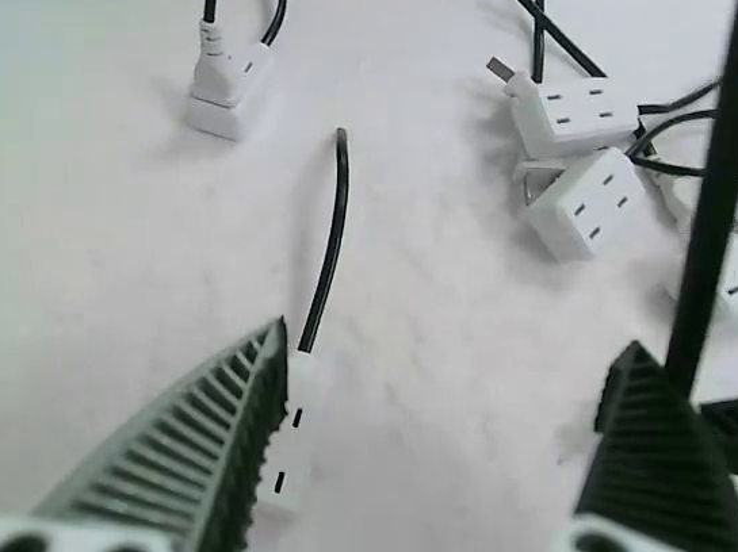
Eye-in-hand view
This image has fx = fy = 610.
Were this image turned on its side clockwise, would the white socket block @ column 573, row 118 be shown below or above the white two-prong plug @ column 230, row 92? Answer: Below.
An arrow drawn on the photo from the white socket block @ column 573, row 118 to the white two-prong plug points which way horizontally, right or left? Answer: Left.
